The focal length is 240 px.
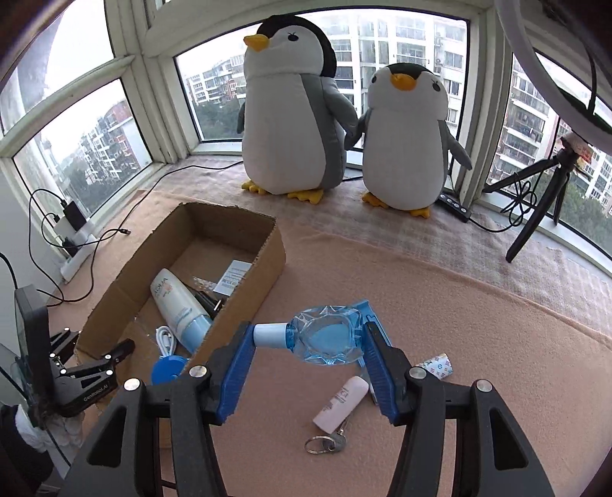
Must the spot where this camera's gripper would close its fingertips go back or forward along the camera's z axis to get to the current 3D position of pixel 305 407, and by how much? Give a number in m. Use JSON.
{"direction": "forward", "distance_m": 0.052}

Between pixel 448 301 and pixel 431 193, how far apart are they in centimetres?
14.7

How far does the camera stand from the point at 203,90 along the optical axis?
42.6 cm

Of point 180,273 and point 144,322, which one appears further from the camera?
point 180,273

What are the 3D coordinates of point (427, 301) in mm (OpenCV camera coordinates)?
(130, 38, 230)

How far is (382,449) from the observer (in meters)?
0.149

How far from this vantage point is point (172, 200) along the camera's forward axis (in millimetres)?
418

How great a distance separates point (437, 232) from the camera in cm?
29.2

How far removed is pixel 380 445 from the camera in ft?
0.495

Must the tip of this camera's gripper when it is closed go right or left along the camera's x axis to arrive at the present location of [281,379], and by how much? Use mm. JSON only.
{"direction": "left", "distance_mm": 25}

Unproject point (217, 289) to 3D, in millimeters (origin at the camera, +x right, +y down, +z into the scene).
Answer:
(-92, 25, 229)

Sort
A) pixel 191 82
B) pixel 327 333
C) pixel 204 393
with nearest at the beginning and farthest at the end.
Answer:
1. pixel 204 393
2. pixel 327 333
3. pixel 191 82

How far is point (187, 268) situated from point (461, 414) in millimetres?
320

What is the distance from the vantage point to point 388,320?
22.4 centimetres

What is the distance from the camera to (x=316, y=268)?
27.3 cm

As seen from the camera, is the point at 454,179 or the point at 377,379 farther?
the point at 454,179

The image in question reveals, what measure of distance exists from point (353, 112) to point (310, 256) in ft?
0.671

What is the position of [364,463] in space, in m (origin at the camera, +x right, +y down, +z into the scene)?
(0.048, 0.166, 0.142)

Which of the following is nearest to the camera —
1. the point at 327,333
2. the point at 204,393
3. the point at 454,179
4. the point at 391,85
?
the point at 204,393

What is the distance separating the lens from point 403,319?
0.729ft

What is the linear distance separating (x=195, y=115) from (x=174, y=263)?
471 mm

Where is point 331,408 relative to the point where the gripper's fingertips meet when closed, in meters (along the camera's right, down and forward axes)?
(0.018, 0.078, 0.034)

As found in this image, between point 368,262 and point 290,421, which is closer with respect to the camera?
point 290,421

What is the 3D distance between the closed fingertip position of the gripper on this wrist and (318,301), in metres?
0.118

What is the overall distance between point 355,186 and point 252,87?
23.0 centimetres

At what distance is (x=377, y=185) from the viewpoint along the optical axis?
1.004ft

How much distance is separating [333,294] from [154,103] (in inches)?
25.33
